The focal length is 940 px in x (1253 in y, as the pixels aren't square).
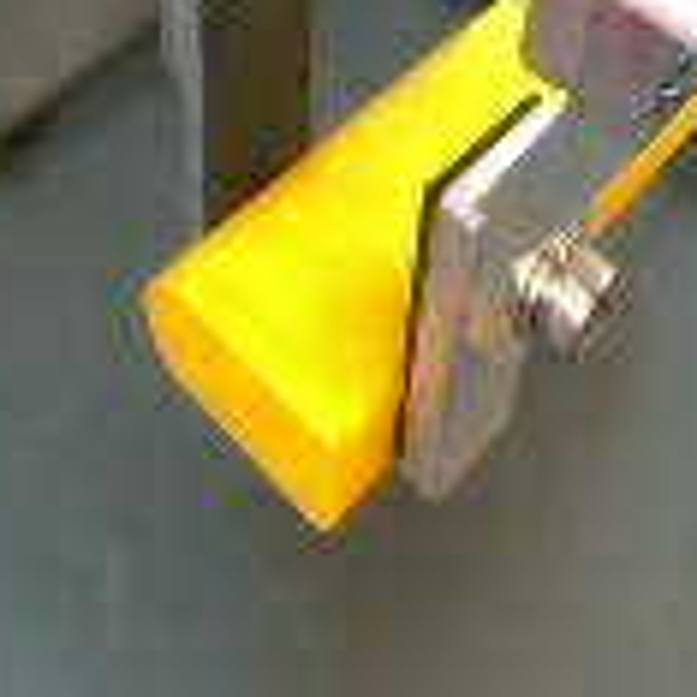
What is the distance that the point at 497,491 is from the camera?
0.644 feet

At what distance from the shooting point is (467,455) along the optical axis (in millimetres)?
140

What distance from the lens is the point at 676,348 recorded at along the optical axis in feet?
0.732

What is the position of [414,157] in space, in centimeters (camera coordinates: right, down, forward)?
(1.1, -2.4, 16.8)

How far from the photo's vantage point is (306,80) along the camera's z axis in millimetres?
162

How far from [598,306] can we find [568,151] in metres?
0.015

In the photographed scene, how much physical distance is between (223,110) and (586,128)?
0.058m

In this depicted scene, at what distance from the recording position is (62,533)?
18.1cm

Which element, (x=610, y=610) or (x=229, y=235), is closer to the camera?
(x=229, y=235)

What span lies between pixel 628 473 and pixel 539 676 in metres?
0.045

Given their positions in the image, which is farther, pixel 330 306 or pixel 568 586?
pixel 568 586

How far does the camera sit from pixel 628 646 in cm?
18.0

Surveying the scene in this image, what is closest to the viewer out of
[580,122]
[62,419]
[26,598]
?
[580,122]

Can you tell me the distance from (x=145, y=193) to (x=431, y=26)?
96 mm

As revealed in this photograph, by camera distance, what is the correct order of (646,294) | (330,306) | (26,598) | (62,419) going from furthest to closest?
(646,294)
(62,419)
(26,598)
(330,306)

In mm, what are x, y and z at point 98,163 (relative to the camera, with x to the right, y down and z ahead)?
(-63, -35, 239)

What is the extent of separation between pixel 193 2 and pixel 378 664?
0.303 ft

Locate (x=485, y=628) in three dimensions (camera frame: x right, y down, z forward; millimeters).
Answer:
(26, 40, 179)

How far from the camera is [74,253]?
221 mm

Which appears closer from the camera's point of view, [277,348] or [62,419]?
[277,348]

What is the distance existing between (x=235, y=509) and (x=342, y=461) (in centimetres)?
5.9

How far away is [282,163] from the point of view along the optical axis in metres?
0.165

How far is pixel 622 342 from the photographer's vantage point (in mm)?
222
